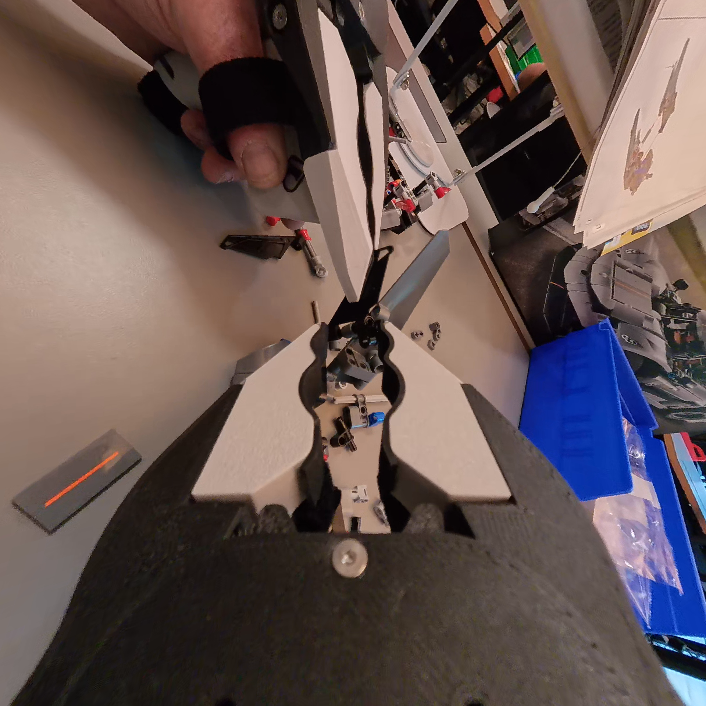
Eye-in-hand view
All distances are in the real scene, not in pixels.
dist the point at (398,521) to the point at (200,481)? about 16.5 centimetres
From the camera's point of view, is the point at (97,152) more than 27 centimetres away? no
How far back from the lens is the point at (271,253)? about 19.2 centimetres
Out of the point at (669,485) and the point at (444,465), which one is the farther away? the point at (669,485)
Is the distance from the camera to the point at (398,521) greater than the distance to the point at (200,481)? yes
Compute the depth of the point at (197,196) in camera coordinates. about 17.2 centimetres
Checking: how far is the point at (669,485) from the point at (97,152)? about 65.7 centimetres
